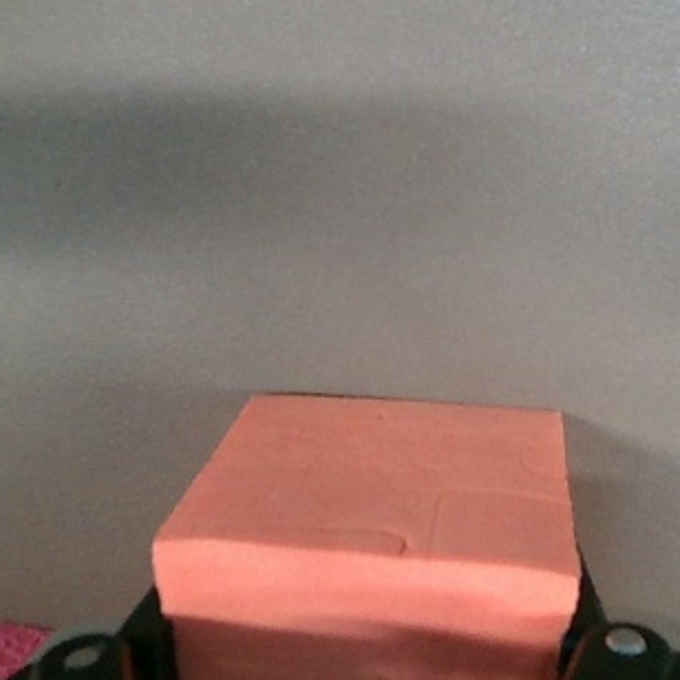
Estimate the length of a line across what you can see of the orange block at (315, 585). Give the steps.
True span ≈ 5.8 cm
Opposite edges: (157, 585), (577, 585)
Apparent span = 577 − 157 = 420 px
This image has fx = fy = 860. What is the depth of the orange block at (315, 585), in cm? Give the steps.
Distance from the camera = focal length × true span ÷ apparent span = 860 × 5.8 ÷ 420 = 11.9 cm
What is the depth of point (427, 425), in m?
0.159
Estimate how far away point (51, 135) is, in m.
0.174
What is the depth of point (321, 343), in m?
0.174
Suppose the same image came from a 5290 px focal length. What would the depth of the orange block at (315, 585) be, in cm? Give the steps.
Distance from the camera = focal length × true span ÷ apparent span = 5290 × 5.8 ÷ 420 = 73.1 cm
